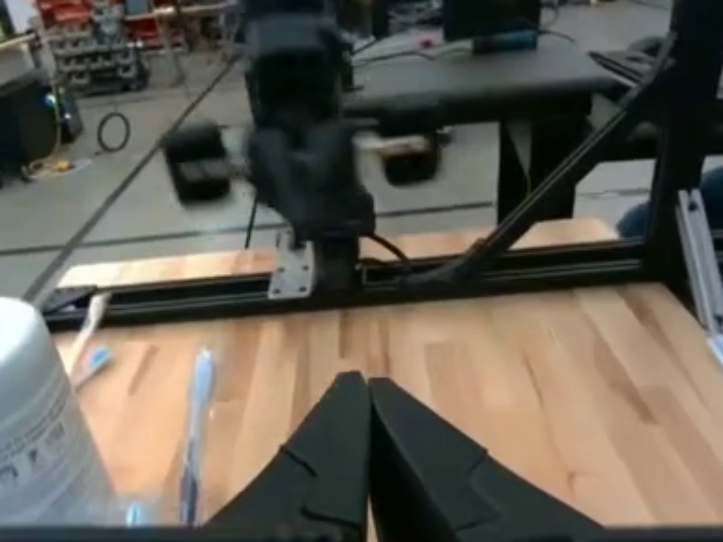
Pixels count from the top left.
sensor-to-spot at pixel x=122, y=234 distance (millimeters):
3007
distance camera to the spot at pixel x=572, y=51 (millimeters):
1116
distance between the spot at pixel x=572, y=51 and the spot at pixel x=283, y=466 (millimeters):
1185
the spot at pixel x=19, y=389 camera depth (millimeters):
291
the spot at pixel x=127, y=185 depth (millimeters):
3628
